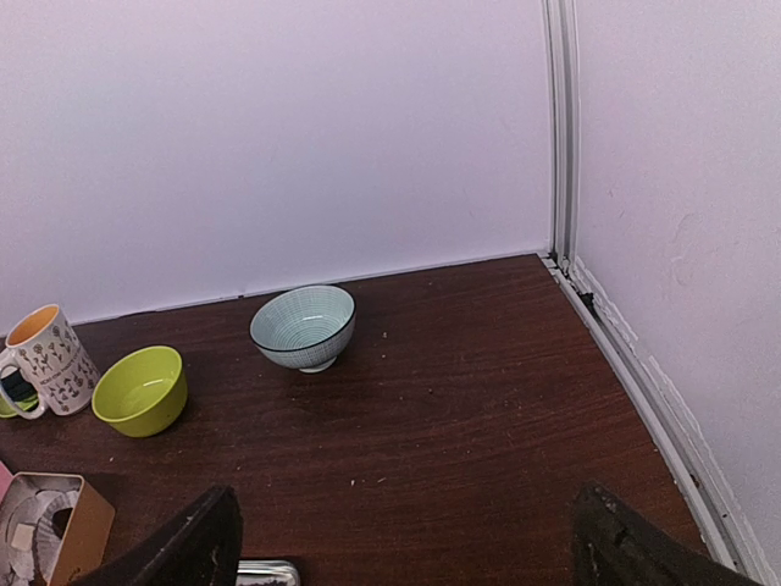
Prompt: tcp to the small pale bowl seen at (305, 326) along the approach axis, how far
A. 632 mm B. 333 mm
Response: B.

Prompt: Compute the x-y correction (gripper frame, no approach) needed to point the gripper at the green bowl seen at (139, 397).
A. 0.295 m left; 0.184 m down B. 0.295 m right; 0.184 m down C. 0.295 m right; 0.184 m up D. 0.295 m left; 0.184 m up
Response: A.

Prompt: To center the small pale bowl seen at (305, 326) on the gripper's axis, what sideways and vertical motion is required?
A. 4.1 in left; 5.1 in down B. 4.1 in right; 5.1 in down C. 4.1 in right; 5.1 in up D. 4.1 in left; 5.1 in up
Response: A.

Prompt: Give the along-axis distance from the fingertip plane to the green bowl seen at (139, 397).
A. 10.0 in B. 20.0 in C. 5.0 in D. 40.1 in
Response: A.

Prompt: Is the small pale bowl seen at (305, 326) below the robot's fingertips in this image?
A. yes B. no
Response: B.

